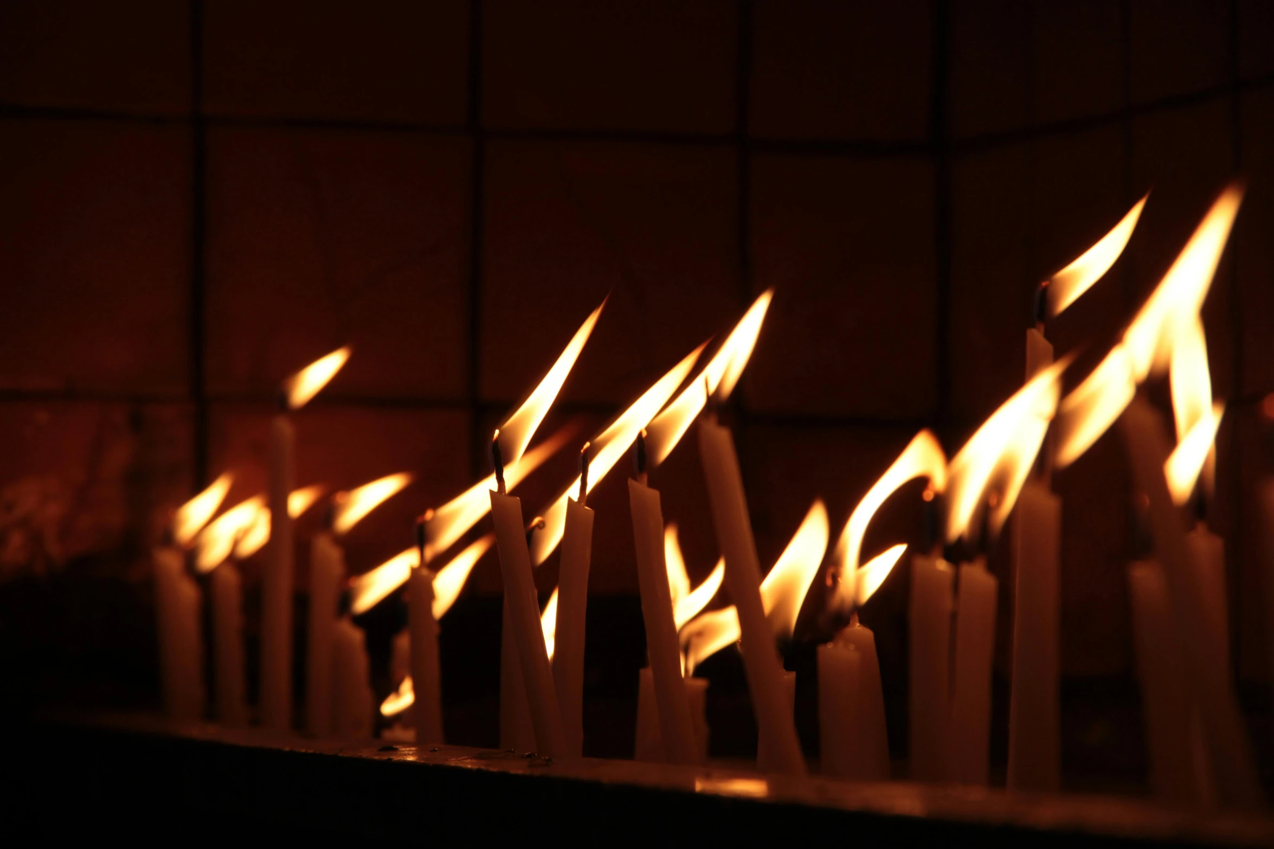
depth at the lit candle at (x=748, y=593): 65.2 cm
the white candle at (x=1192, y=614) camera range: 58.7 cm
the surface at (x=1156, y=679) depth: 65.0 cm
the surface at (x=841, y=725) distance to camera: 69.2 cm
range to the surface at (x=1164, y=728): 64.4 cm
